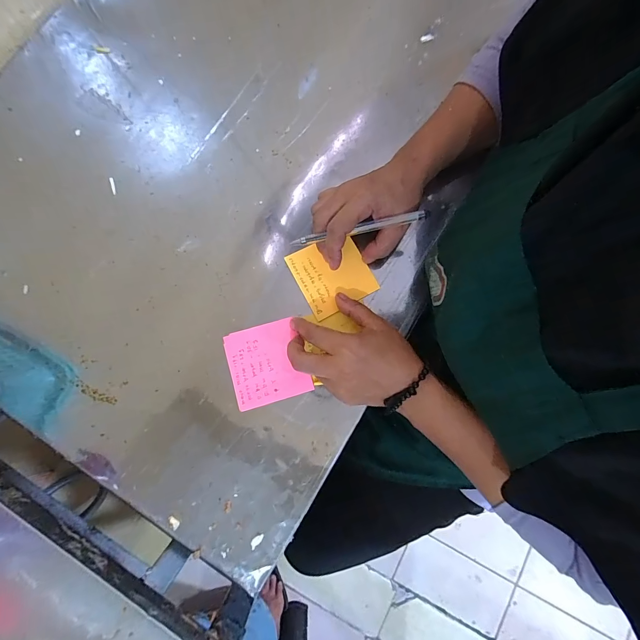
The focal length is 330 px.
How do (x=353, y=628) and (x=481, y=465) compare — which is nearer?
(x=481, y=465)

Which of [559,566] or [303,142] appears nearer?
[559,566]

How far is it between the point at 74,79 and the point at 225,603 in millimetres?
637

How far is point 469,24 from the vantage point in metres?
0.406

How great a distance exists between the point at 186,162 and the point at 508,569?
1208 millimetres

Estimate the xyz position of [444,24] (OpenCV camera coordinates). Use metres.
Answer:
(0.152, -0.362, 0.405)

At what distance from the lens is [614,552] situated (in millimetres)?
215

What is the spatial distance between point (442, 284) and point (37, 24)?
0.601 metres

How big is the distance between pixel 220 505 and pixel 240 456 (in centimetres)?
4.8

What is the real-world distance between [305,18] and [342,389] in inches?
18.12

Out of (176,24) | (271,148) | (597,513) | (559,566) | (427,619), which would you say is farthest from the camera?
(427,619)

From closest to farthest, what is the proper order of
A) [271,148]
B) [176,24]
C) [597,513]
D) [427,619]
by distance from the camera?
[597,513], [271,148], [176,24], [427,619]

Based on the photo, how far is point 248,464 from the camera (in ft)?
1.052

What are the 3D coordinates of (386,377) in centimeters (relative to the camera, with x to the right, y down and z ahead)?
(6.0, 5.1, 29.9)

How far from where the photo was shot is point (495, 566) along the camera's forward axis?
908mm

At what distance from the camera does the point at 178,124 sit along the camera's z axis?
1.303 ft

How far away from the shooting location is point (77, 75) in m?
0.417

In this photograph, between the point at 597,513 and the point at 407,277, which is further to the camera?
the point at 407,277

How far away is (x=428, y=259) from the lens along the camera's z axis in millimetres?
334

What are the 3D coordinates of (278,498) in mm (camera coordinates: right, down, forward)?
(-40, 172, 319)

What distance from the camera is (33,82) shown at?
16.34 inches

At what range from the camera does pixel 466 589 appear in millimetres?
896

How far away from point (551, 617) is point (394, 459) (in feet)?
2.928
